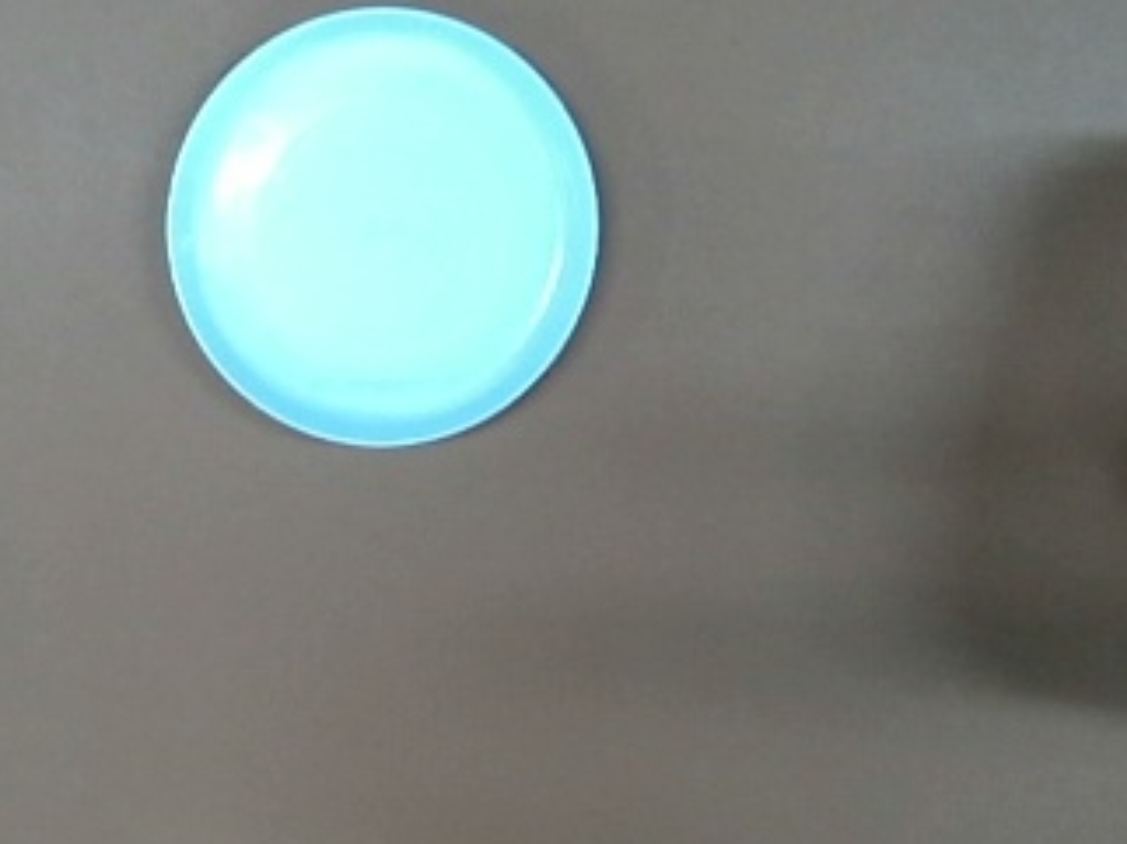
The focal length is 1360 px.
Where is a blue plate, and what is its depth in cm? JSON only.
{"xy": [379, 204], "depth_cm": 59.2}
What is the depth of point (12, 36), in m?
0.589
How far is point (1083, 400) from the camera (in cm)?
60.3
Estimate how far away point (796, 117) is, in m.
0.585
